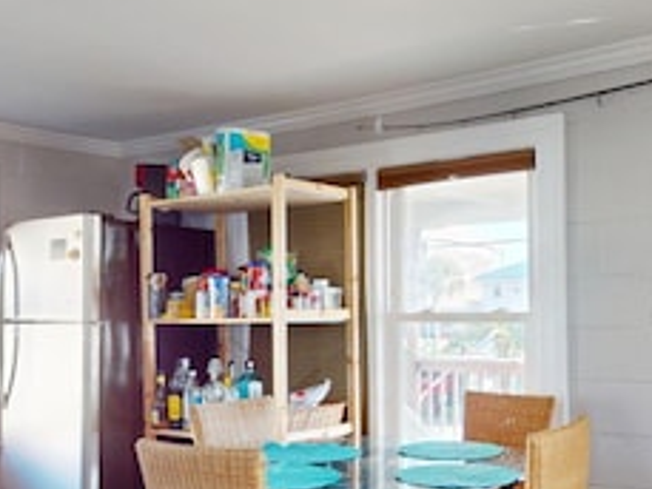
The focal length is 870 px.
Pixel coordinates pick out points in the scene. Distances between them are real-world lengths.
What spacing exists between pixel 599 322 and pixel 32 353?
2.75 meters

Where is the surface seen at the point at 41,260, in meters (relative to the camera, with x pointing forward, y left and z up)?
(4.44, 1.40, -0.09)

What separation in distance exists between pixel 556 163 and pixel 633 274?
550 millimetres

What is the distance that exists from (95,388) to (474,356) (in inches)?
71.0

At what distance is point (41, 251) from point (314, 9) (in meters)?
2.15

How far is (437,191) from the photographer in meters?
3.99

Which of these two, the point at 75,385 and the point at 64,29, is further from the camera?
the point at 75,385

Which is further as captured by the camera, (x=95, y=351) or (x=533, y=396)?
(x=95, y=351)

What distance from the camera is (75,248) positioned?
428cm

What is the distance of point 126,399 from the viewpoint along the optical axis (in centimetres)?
429

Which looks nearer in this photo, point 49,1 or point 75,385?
point 49,1

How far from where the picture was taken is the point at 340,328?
4228 mm

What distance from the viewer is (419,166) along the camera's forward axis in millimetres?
3979

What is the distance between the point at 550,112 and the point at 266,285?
4.79ft

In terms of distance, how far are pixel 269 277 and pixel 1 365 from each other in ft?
5.24

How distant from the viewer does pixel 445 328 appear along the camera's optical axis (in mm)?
3919

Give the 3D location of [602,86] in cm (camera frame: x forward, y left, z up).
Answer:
(343, -110, 62)

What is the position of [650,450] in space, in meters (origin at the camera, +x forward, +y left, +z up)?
(3.19, -1.24, -0.79)

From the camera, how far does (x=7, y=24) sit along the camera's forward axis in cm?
320

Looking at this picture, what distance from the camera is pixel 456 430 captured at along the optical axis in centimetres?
383

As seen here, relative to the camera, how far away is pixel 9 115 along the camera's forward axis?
4638 mm
